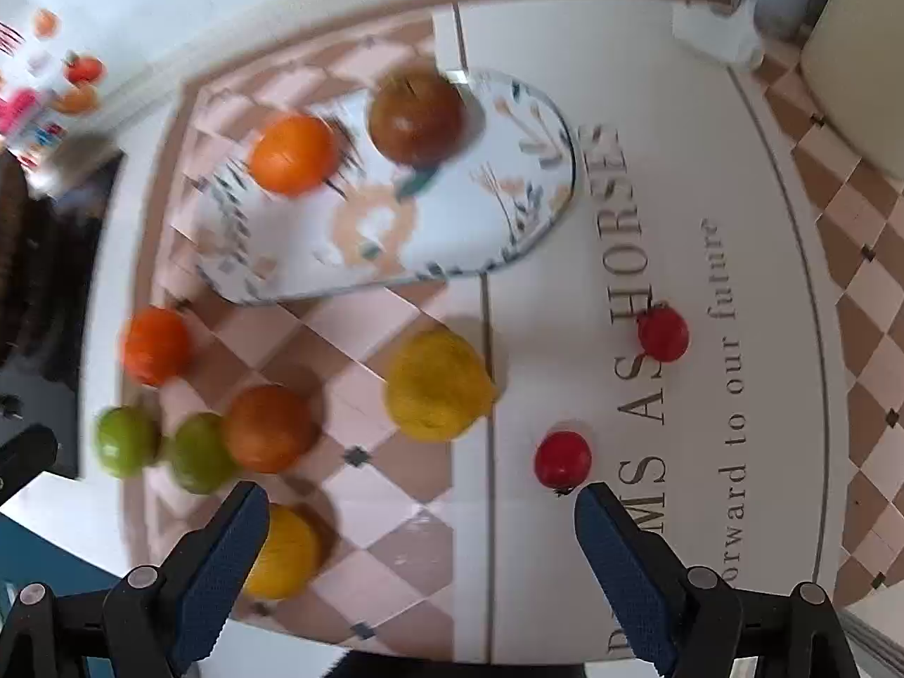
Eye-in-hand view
Determine the physical width of the yellow lemon at (441,388). About 2.1 inches
ok so the yellow lemon at (441,388) and the plate at (382,223), which one is further away from the camera in this shot The plate
